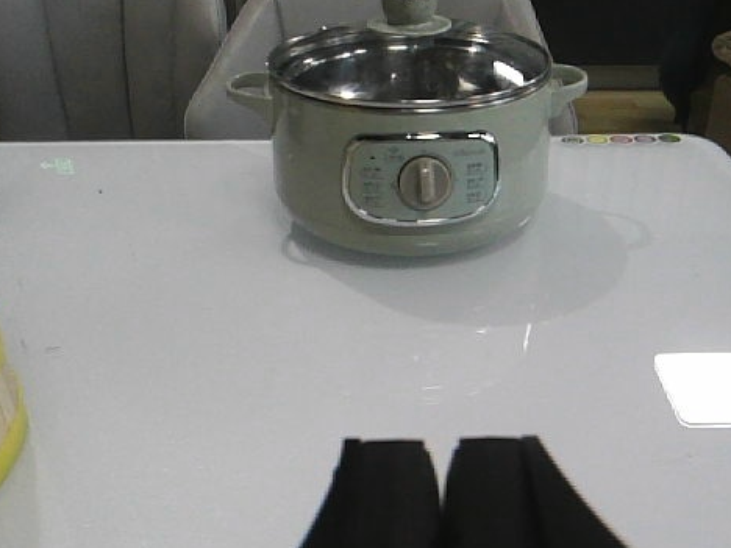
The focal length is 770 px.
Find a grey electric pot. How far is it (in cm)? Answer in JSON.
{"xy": [410, 119], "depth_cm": 56.3}
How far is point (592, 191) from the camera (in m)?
0.776
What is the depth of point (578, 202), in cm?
75.5
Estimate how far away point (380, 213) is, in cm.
59.3
